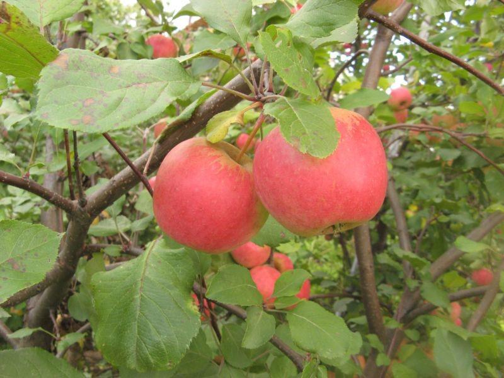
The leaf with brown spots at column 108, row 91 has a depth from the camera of 275 millimetres.
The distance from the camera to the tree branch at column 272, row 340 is 393 millimetres.
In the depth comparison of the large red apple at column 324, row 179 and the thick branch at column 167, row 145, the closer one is the large red apple.
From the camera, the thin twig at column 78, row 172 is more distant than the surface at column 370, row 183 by 52 millimetres.
